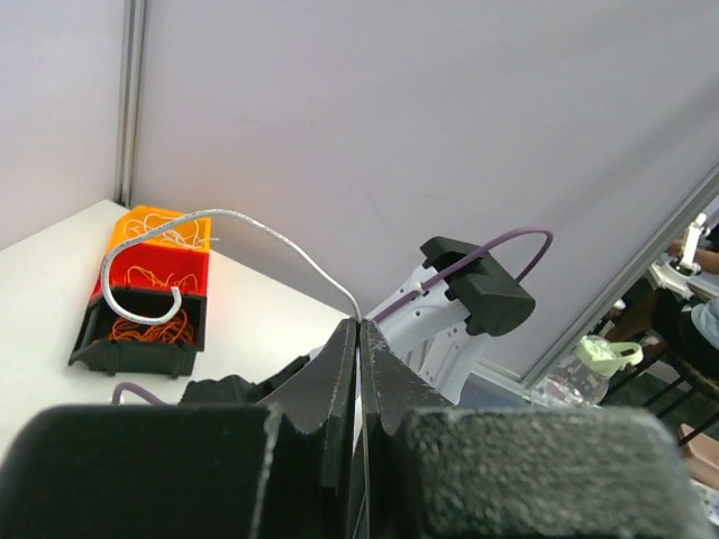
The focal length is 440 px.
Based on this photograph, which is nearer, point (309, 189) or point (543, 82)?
point (543, 82)

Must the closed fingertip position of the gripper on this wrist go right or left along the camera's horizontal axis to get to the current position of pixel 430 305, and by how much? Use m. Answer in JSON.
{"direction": "right", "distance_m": 0.071}

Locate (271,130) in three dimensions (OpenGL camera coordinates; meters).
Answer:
(-0.177, 0.283, -0.853)

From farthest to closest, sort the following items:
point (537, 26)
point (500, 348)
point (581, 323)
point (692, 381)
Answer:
point (692, 381) > point (500, 348) > point (581, 323) > point (537, 26)

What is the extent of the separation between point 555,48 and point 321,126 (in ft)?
1.341

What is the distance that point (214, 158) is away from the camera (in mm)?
913

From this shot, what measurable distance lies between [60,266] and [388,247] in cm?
60.7

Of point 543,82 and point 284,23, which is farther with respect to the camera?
point 284,23

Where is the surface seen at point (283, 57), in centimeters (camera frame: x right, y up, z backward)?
(-14.0, 38.8, -77.7)

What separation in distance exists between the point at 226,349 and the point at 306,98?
0.476m

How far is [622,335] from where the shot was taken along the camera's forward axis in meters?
2.155

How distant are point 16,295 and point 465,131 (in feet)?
2.579

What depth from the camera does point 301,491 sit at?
5.8cm

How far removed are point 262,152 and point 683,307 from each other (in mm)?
1849

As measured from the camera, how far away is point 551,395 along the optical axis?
99.4cm

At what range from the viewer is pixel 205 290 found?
2.511ft

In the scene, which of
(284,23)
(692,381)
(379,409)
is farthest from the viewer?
(692,381)

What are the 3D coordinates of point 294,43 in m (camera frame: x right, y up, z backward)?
(-0.118, 0.406, -0.761)

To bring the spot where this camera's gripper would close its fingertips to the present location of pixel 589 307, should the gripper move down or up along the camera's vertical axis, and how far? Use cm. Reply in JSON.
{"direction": "down", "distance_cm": 4.3}

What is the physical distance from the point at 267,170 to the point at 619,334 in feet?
6.616

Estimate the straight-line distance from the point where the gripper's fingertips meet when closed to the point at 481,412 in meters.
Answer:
0.116

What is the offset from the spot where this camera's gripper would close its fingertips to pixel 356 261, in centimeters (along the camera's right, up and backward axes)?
(-1.1, 5.1, -80.9)

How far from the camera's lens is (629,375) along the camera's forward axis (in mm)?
2130

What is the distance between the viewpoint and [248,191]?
0.932m

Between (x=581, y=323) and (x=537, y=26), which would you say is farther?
(x=581, y=323)

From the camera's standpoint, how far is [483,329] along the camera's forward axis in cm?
47.7

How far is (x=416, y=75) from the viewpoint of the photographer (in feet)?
2.423
